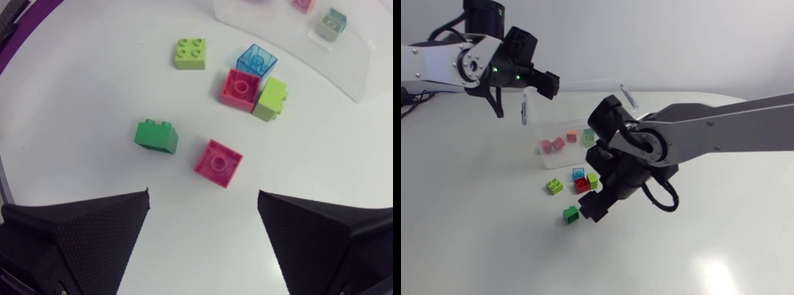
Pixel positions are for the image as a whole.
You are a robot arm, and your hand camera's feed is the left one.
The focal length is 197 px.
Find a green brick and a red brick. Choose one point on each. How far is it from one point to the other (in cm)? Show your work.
Green brick: at (156, 136), depth ≈ 16.4 cm
Red brick: at (218, 161), depth ≈ 17.2 cm
Gap in the image plane ≈ 5.8 cm
Depth gap = 17.2 − 16.4 = 0.8 cm
Straight-line distance = √(gap in the image plane² + depth gap²) = √(5.8² + 0.8²) = 5.9 cm
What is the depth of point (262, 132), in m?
0.191
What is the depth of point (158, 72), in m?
0.211
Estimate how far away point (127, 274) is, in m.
0.167
